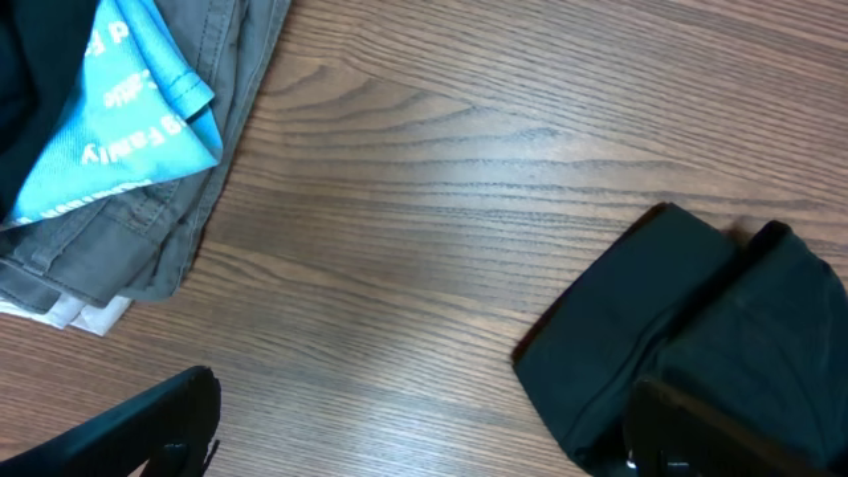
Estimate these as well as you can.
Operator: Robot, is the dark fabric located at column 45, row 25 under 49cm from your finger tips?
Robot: yes
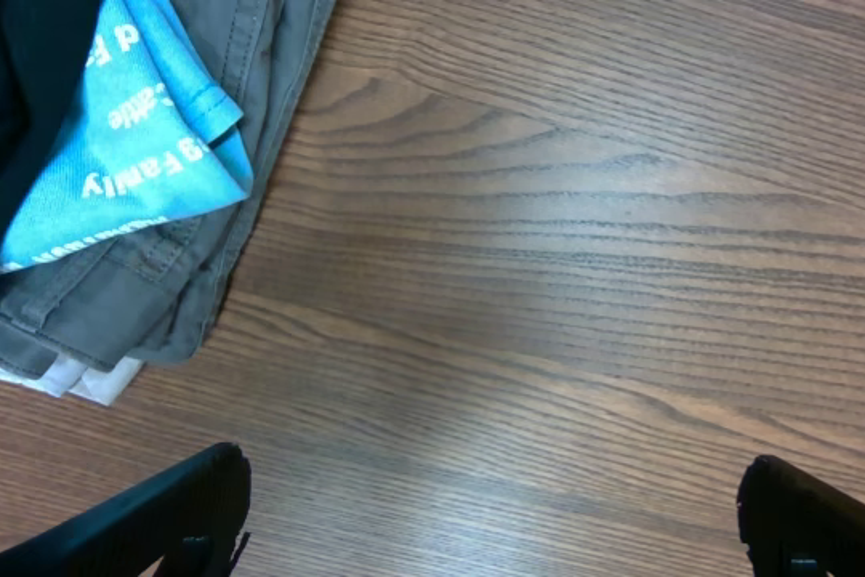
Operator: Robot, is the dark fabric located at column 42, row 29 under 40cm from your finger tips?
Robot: yes
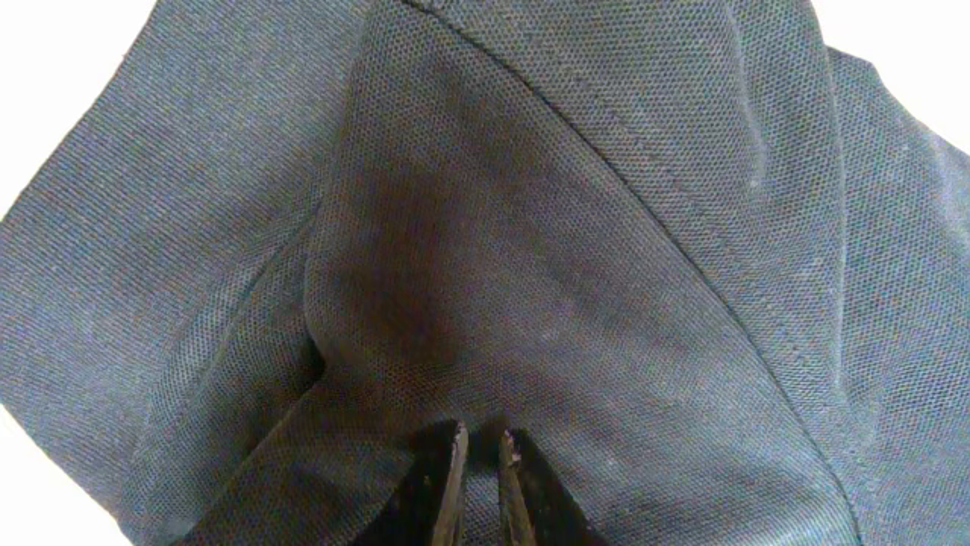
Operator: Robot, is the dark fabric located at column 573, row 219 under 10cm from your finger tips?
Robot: yes
